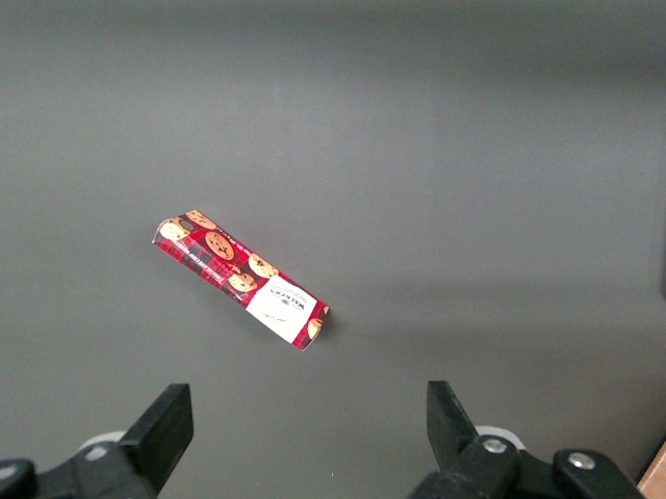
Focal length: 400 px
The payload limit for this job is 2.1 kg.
- Estimate the distance from the camera to the spot at <155, 482>. Tell me briefly.
- About 4.4 in.
- So how far away from us is the spot at <170, 216> in this picture? Tell me briefly.
- Looks like 21.6 in.
- In this picture, how far from the camera is the cookie packet at <241, 281>? Tell me briefly.
- The cookie packet at <241, 281> sits about 19.7 in away.
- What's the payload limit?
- 2.1 kg
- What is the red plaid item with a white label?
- A cookie box
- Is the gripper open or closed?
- The gripper is open, with its two fingers wide apart.
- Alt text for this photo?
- A small red box with cookie pictures lies on a plain grey surface in front of a robot gripper.
